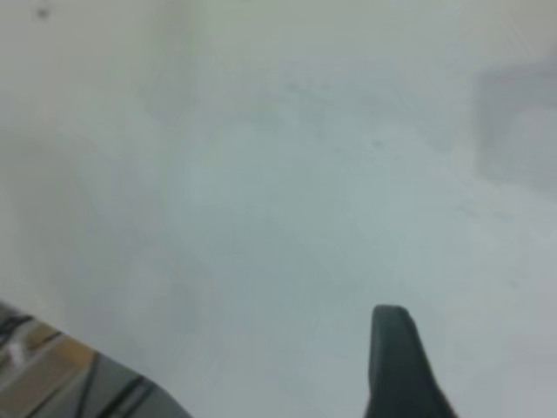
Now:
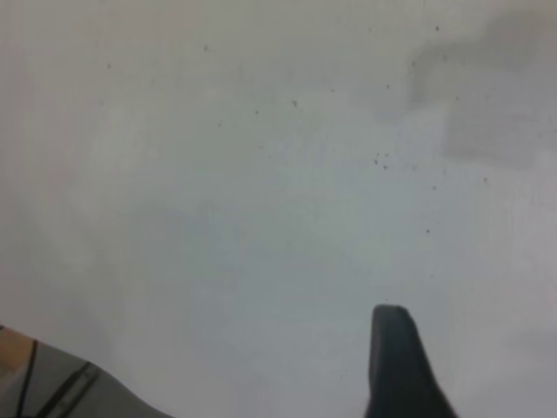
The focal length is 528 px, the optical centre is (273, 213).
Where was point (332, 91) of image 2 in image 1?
[427, 132]
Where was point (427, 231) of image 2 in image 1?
[527, 288]
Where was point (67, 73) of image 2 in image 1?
[155, 103]
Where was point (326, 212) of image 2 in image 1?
[411, 258]
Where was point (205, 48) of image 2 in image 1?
[293, 84]
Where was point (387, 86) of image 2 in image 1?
[490, 130]
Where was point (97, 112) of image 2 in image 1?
[182, 143]
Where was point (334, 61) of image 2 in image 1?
[431, 101]
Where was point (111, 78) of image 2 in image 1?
[197, 110]
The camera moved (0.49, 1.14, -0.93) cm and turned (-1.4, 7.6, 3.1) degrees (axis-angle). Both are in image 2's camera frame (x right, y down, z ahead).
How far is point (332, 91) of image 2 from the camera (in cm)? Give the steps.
Match in image 1: (427, 132)
Lens distortion: small
Without the rotation = (427, 132) rotated by (1.4, -7.6, -3.1) degrees = (349, 115)
Parallax in y = 115 − 91 = 24 px
Pixels from centre = 115 − 213 = -98 px
Depth = (focal length × move down − pixels from centre × move ahead) ÷ parallax = (528 × 1.14 − (-98) × (-0.93)) ÷ 24 = (601.92 − 91.14) ÷ 24 = 510.78 ÷ 24 = 21.3 cm
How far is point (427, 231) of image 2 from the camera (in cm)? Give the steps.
Match in image 1: (527, 288)
Lens distortion: small
Without the rotation = (527, 288) rotated by (1.4, -7.6, -3.1) degrees = (448, 260)
Parallax in y = 260 − 231 = 29 px
Pixels from centre = 260 − 213 = 47 px
Depth = (focal length × move down − pixels from centre × move ahead) ÷ parallax = (528 × 1.14 − 47 × (-0.93)) ÷ 29 = (601.92 − (-43.71)) ÷ 29 = 645.63 ÷ 29 = 22.3 cm
